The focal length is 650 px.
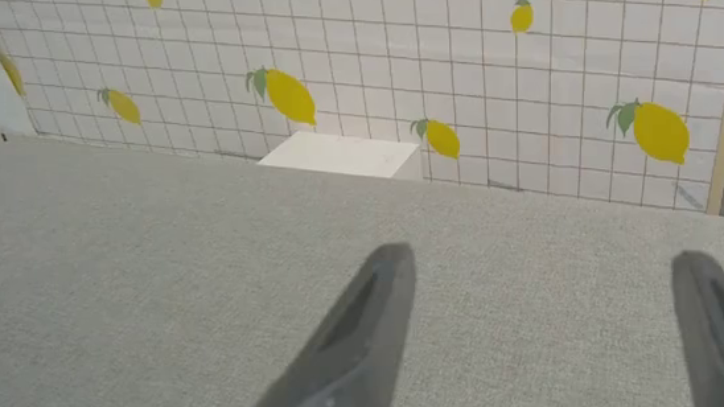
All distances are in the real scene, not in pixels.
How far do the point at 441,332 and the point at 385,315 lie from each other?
24.8 cm

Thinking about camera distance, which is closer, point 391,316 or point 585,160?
point 391,316

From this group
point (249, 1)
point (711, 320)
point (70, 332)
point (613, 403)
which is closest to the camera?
point (711, 320)

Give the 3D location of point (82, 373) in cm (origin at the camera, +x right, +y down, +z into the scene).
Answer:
(-13.0, 8.2, 35.0)

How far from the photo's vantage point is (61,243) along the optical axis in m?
0.465

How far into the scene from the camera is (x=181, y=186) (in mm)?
526

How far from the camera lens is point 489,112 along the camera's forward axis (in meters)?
0.968

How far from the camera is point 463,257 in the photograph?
393 millimetres

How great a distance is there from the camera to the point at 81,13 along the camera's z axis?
1209mm

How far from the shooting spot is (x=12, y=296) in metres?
0.417

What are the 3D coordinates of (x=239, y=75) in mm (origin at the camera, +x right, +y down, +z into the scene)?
(-187, -207, 1134)

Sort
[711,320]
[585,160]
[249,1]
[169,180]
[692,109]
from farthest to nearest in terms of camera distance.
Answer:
1. [249,1]
2. [585,160]
3. [692,109]
4. [169,180]
5. [711,320]

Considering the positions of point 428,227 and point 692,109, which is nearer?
point 428,227

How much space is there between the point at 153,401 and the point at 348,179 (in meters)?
0.228

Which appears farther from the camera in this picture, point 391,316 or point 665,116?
point 665,116

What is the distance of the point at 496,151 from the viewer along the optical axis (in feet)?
3.274

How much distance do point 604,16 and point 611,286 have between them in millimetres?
585

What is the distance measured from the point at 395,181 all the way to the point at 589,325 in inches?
8.35

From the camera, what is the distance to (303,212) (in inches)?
18.34

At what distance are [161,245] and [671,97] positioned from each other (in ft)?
2.256

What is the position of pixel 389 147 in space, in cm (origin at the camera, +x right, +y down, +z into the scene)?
(4.8, -8.9, 105.7)

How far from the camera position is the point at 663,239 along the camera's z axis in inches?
15.35

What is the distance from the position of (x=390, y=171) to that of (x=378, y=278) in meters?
0.885
